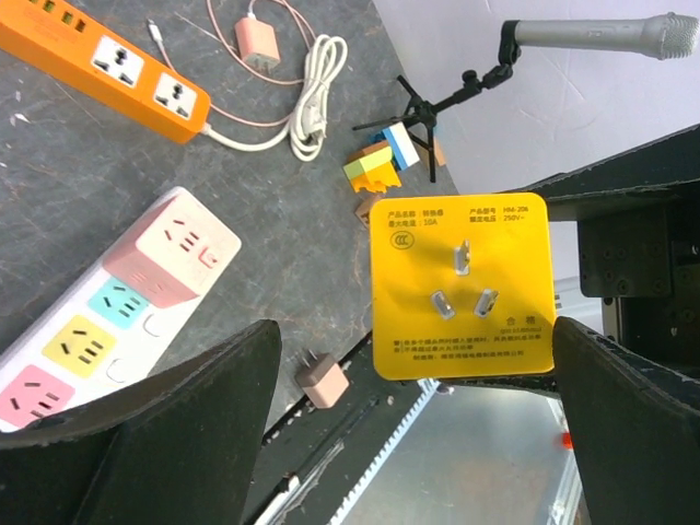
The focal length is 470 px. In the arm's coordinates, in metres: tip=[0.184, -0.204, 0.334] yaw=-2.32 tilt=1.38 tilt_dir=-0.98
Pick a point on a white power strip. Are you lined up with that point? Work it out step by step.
White power strip: at (80, 339)
Going straight down, the gripper lands at: (413, 323)
Error right in the image ≈ -0.013 m
Error up in the image ≈ 0.039 m (measured in the arm's xy plane; from this camera angle, the point appears below the landing spot)
Image right, in the arm's axes = (cos(yaw), sin(yaw)) = (cos(-2.32), sin(-2.32)) = (-0.681, -0.732)
Image up, in the arm's axes = (-sin(yaw), cos(yaw)) = (0.732, -0.681)
Move = error right * image right + error up * image up = -0.013 * (-0.681, -0.732) + 0.039 * (0.732, -0.681) = (0.037, -0.017) m
Target = tip + move = (0.184, -0.204) + (0.037, -0.017) = (0.221, -0.221) m
Length of the move = sqrt(0.037^2 + (-0.017)^2) = 0.041 m
Lined up (within 0.02 m)? 0.041 >= 0.02, so no
